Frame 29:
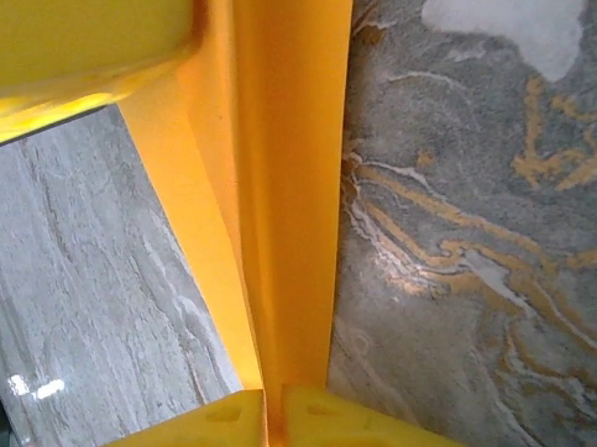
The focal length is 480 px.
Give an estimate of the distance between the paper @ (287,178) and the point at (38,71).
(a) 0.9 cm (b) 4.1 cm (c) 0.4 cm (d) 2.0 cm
(b) 4.1 cm
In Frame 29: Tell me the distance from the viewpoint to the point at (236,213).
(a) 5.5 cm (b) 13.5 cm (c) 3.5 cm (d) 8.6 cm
(d) 8.6 cm
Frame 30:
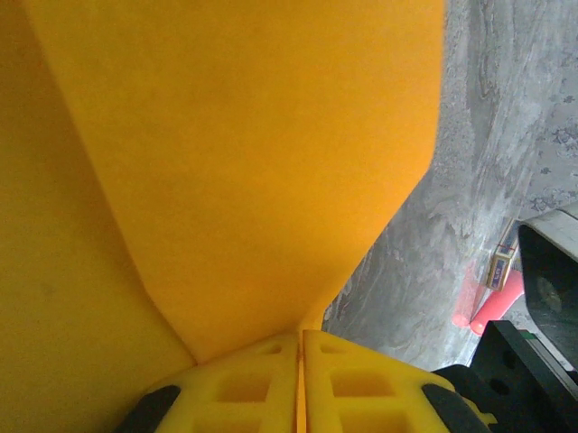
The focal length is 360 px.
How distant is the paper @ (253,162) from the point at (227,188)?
0.7 cm.
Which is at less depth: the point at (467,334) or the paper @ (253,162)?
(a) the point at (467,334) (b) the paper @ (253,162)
(b) the paper @ (253,162)
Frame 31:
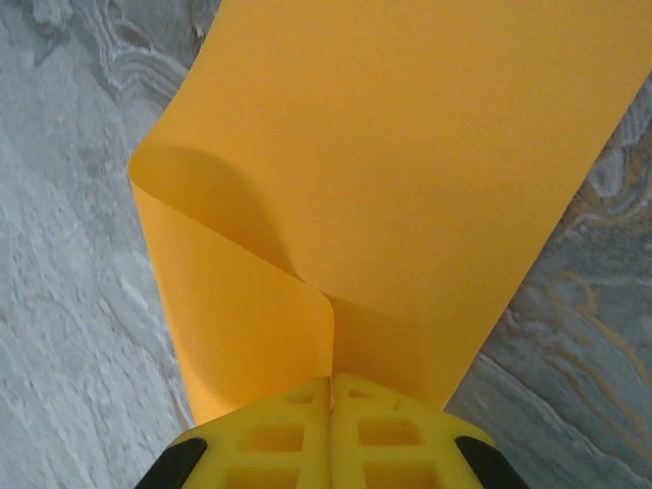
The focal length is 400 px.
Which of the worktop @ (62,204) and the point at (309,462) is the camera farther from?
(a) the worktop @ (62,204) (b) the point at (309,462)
(a) the worktop @ (62,204)
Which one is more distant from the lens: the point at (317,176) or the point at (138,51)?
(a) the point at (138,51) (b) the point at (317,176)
(a) the point at (138,51)
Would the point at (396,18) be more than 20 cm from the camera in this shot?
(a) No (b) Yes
(a) No
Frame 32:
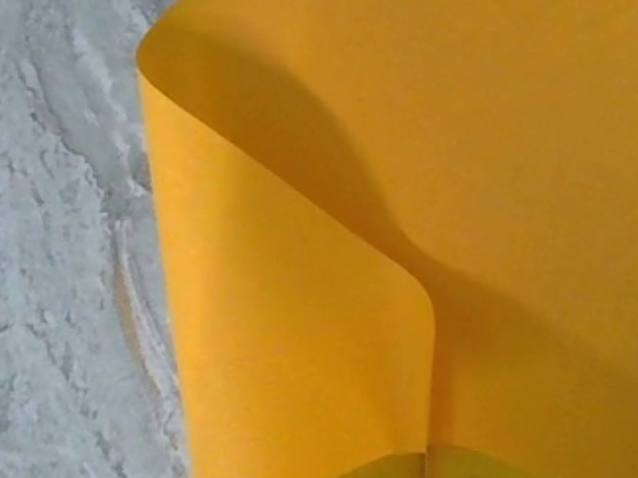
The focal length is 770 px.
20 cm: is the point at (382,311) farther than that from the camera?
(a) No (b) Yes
(a) No
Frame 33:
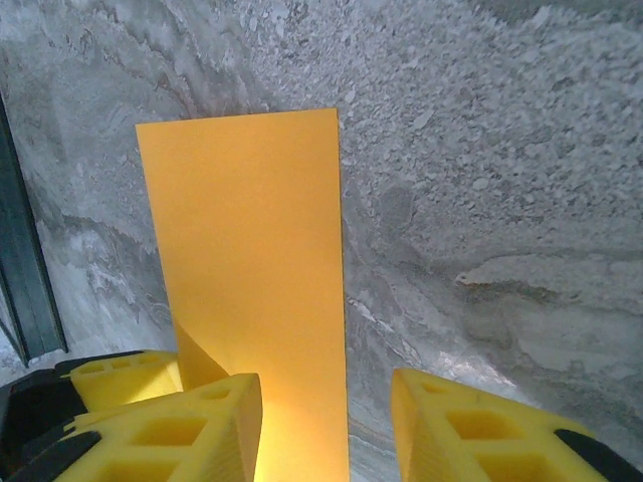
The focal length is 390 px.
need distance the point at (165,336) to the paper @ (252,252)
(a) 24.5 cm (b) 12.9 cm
(b) 12.9 cm
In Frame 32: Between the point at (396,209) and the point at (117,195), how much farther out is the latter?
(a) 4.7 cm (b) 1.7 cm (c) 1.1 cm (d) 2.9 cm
(d) 2.9 cm
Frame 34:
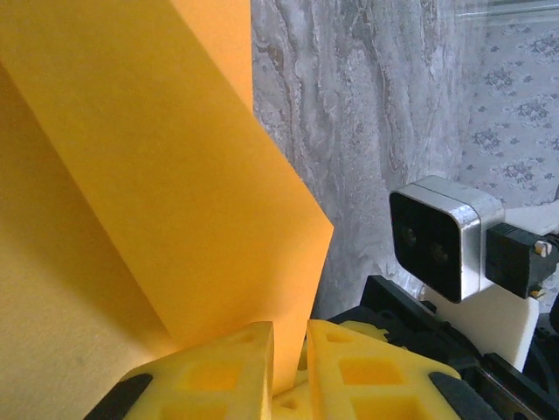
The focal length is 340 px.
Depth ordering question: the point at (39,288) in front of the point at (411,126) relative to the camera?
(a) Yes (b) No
(a) Yes
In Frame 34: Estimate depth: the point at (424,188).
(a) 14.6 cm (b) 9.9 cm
(a) 14.6 cm
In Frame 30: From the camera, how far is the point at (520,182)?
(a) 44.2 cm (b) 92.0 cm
(a) 44.2 cm
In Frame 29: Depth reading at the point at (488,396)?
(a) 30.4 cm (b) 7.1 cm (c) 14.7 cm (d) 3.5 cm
(b) 7.1 cm
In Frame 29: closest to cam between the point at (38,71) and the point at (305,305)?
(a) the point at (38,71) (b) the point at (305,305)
(a) the point at (38,71)
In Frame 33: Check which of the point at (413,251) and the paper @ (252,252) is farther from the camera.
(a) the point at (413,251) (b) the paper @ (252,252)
(b) the paper @ (252,252)
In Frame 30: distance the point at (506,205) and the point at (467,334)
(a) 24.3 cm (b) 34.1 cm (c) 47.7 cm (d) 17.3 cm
(d) 17.3 cm
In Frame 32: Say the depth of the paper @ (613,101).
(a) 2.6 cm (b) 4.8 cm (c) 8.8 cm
(c) 8.8 cm
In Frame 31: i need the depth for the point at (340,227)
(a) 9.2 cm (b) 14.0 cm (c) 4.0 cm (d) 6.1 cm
(a) 9.2 cm
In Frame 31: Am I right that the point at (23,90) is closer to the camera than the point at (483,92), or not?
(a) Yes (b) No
(b) No
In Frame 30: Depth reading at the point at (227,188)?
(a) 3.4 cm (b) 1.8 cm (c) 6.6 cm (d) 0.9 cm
(c) 6.6 cm
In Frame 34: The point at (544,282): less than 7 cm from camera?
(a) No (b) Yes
(a) No
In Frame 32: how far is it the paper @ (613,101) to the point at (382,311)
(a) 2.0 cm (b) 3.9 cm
(b) 3.9 cm
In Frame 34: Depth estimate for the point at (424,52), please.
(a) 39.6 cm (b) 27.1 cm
(b) 27.1 cm
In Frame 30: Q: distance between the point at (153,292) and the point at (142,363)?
1.3 cm.
